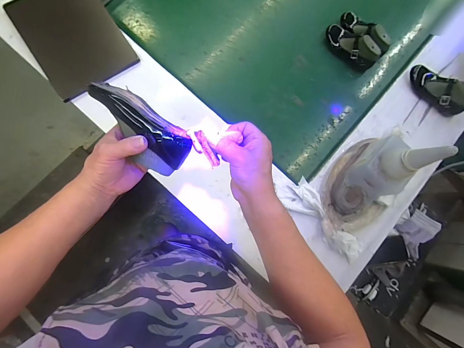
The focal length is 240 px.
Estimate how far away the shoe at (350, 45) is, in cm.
78.1
